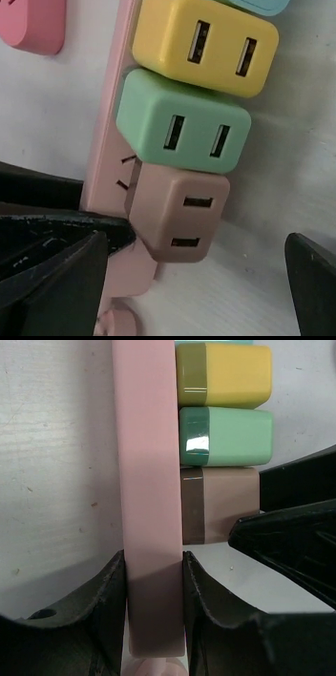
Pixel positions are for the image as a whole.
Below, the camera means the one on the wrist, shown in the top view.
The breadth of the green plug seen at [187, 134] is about 1 in.
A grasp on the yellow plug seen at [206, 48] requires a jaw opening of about 1 in.
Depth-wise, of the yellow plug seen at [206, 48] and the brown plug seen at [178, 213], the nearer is the yellow plug.
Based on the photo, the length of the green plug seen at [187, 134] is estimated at 2 in.
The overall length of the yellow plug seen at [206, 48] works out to 2 in.
